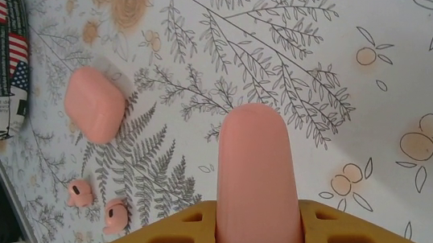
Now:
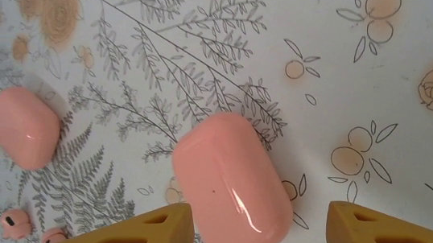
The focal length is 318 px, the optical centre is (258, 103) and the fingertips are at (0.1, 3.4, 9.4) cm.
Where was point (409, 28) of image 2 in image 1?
out of view
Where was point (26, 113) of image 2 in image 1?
[96, 91]
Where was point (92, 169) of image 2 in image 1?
[155, 146]
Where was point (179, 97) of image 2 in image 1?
[245, 80]
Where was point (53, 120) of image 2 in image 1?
[119, 99]
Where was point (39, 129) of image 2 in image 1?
[107, 107]
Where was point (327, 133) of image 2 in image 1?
[398, 118]
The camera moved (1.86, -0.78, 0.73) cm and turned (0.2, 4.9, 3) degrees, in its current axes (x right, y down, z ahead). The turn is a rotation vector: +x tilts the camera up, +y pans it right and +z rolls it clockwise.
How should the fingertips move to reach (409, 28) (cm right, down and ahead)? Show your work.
Match in image 1: out of view, so can't triangulate
Depth by eye ≈ 11.4 cm
Right of the camera = (x - centre x) · depth / focal length = (409 - 258) · 11.4 / 318 = 5.4 cm
Down from the camera = (y - centre y) · depth / focal length = (28 - 103) · 11.4 / 318 = -2.7 cm
From the fingertips = (right, down, depth) - fingertips = (5.4, -2.7, 11.4) - (0.1, 3.4, 9.4) = (5.3, -6.1, 2.0) cm
Between the fingers? no
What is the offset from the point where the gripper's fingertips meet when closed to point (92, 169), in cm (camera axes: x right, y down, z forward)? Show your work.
Match in image 1: (155, 146)
Lens distortion: small
With the camera's turn undone = (155, 146) rotated by (-0.2, -4.9, -3) degrees = (127, 155)
Parallax in x = 127 - 92 = 35 px
Pixels from centre = 127 - 258 = -131 px
Depth = (focal length · move right - pixels from centre · move ahead) / parallax = (318 · 1.86 - (-131) · 0.73) / 35 = (591.48 - (-95.63)) / 35 = 687.11 / 35 = 19.6 cm
Right of the camera = (x - centre x) · depth / focal length = (92 - 258) · 19.6 / 318 = -10.2 cm
Down from the camera = (y - centre y) · depth / focal length = (169 - 103) · 19.6 / 318 = 4.1 cm
From the fingertips = (right, down, depth) - fingertips = (-10.2, 4.1, 19.6) - (0.1, 3.4, 9.4) = (-10.3, 0.7, 10.2) cm
Between the fingers? no
